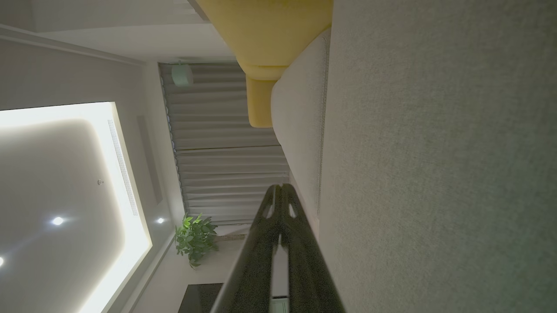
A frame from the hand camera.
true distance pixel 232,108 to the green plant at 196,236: 7 feet.
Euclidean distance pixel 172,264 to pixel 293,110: 11 feet.
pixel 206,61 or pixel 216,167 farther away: Pixel 216,167.
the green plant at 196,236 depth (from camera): 11 feet.
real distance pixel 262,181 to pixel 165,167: 6 feet.
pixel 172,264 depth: 11 feet.
